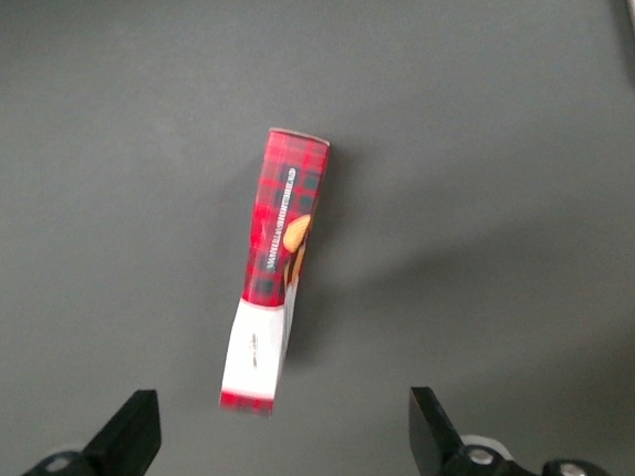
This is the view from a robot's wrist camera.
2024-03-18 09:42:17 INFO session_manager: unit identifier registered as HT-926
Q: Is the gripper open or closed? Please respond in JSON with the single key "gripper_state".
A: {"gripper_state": "open"}
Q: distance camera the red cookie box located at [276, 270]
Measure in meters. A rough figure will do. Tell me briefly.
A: 0.30 m or so.
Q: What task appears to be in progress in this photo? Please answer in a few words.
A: Apparently reaching to pick up a box.
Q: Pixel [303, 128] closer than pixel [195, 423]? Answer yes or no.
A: Yes.
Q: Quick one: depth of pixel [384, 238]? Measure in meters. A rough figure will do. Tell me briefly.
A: About 0.40 m from the camera.
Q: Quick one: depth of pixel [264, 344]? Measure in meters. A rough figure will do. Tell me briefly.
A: Around 0.31 m.
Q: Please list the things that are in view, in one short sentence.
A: A red plaid and white box lies on a plain grey surface, with two black gripper fingers at the lower edge.
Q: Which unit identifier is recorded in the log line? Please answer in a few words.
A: The identifier is HT-926.
